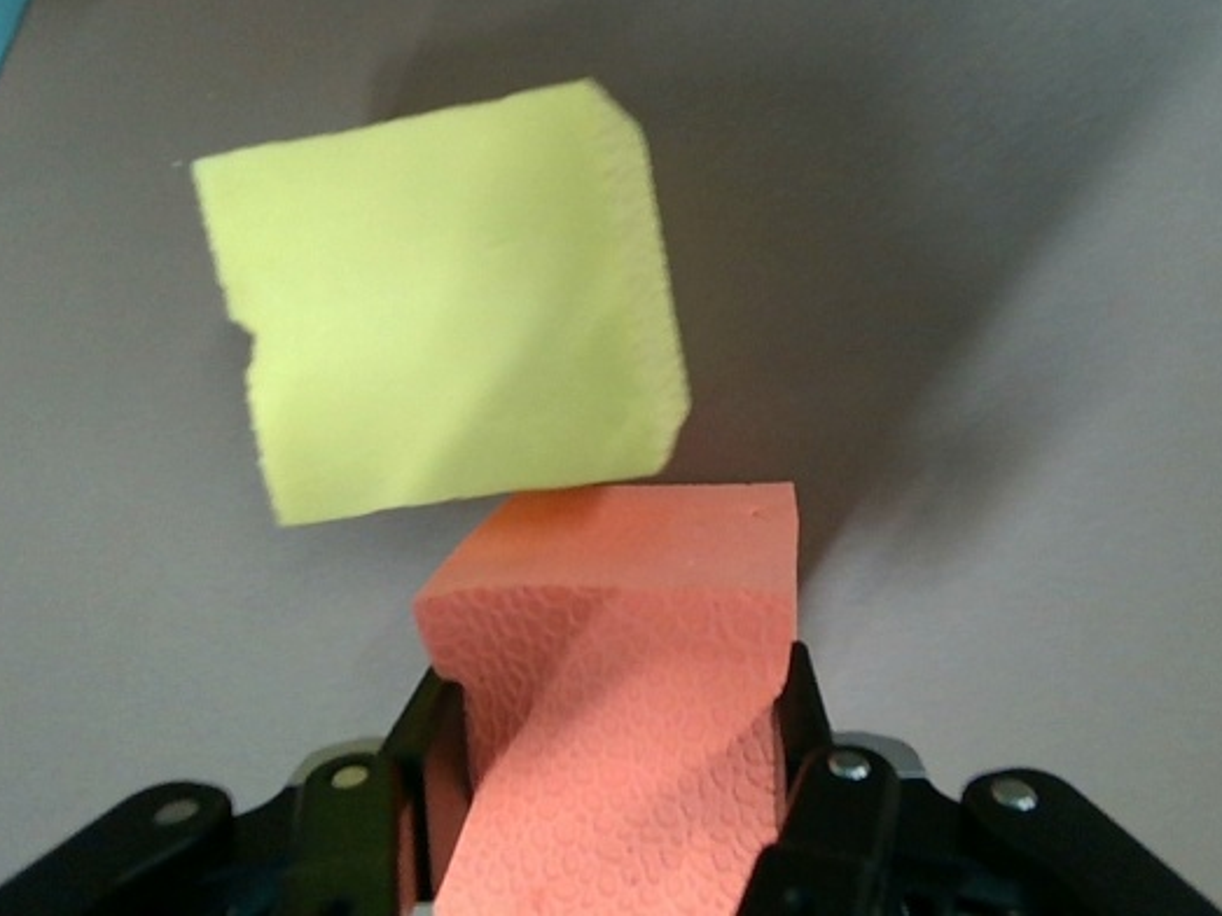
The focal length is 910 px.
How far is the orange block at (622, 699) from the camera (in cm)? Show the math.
Real size ≈ 4.7 cm
Opposite edges: (468, 699), (772, 699)
Size in the image = 772 − 468 = 304 px
Distance = focal length × real size / size in the image = 910 × 4.7 / 304 = 14.1 cm
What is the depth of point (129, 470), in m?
0.204
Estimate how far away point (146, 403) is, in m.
0.201
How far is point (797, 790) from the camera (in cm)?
11.0
